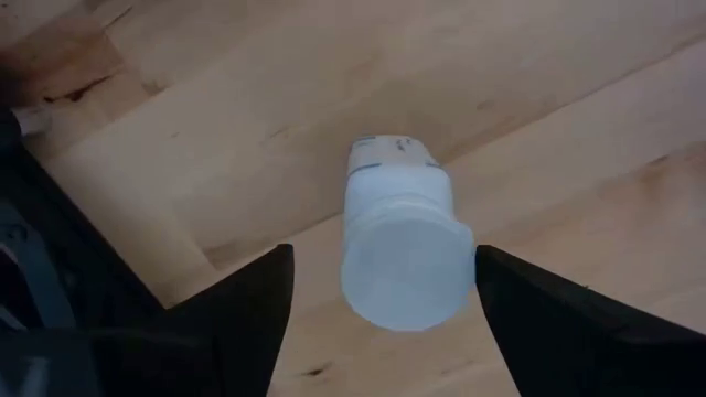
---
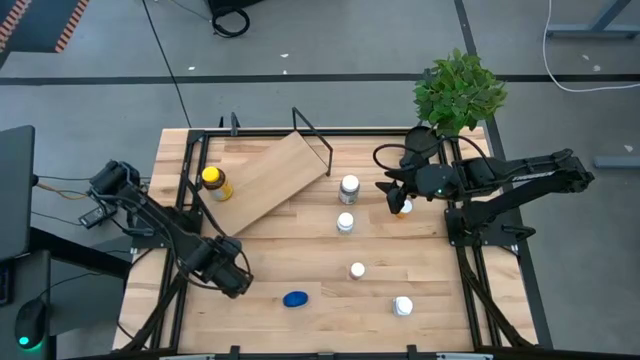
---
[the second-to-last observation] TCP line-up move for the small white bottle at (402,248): Right by 0.3 cm, up by 0.8 cm
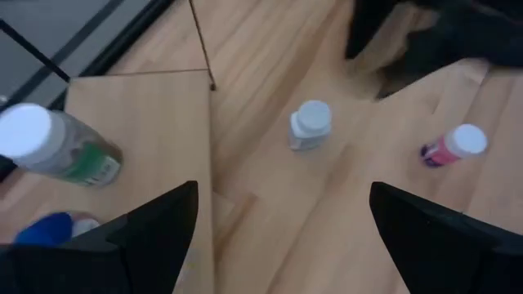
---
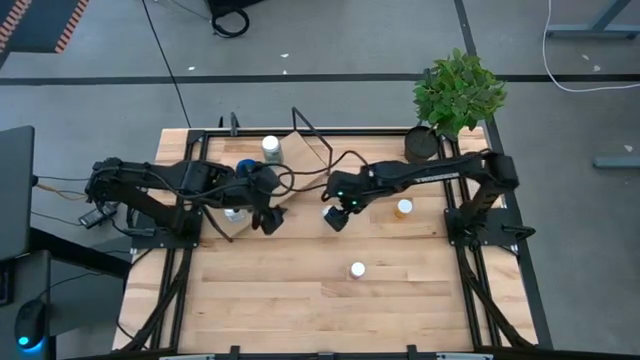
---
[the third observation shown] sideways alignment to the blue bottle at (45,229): Left by 19.9 cm
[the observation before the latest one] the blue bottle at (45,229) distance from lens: 22.6 cm
